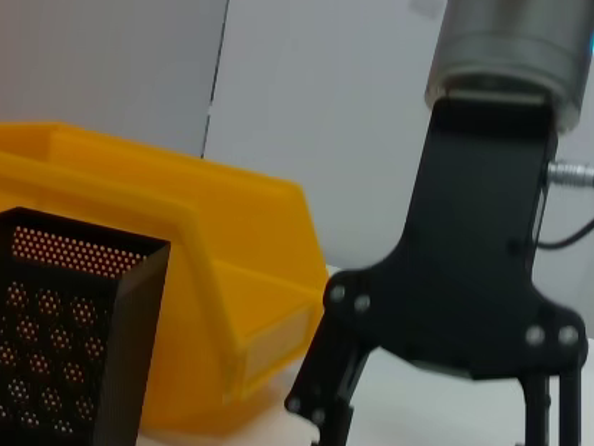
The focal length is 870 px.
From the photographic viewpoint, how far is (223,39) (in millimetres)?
925

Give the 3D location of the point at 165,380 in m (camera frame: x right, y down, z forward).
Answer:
(-0.066, 0.080, 0.439)

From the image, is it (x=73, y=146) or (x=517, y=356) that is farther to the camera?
(x=73, y=146)

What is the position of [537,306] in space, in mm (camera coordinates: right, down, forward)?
(76, 26, 276)

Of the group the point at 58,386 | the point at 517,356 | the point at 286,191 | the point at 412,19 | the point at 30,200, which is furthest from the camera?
the point at 412,19

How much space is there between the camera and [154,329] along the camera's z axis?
389mm

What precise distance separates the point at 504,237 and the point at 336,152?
2.055ft

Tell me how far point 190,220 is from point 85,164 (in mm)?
201

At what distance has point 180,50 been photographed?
85.1 centimetres

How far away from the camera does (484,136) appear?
0.950 feet

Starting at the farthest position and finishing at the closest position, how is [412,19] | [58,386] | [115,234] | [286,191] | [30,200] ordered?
1. [412,19]
2. [286,191]
3. [30,200]
4. [115,234]
5. [58,386]

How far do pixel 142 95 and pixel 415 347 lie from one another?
0.575m

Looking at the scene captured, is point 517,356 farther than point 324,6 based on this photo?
No

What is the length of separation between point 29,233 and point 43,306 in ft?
0.263

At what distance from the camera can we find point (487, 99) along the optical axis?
0.956 feet

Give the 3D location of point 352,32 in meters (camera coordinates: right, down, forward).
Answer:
(0.055, -0.191, 0.880)

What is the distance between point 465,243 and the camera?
0.928 feet

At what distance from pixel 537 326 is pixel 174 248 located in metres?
0.198

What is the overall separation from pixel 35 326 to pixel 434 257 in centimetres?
14.9

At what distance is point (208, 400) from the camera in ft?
1.417

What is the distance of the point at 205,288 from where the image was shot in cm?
41.6

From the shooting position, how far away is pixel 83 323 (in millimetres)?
323
